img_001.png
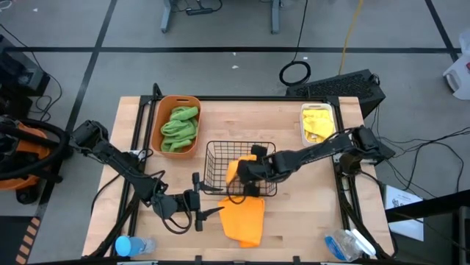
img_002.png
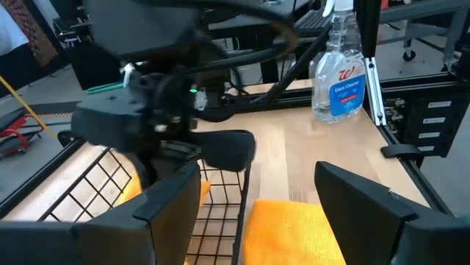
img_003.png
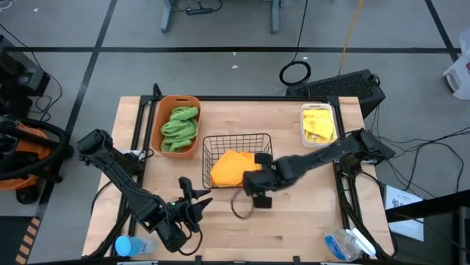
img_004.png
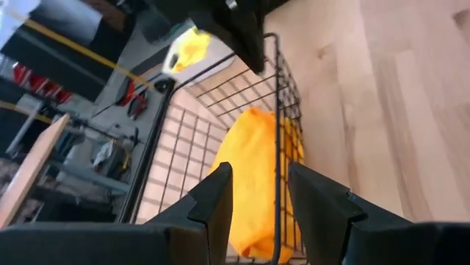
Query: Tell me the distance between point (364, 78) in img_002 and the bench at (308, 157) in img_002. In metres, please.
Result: 0.228 m.
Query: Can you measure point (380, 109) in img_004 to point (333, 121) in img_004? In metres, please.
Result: 0.060 m.
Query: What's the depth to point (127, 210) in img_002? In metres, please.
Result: 0.065 m.
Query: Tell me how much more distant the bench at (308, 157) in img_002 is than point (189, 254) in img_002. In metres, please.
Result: 0.123 m.
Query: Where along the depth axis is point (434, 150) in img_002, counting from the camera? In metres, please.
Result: 0.612 m.
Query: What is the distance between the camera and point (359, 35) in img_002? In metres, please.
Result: 0.465 m.
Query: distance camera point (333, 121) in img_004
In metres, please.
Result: 0.338 m.
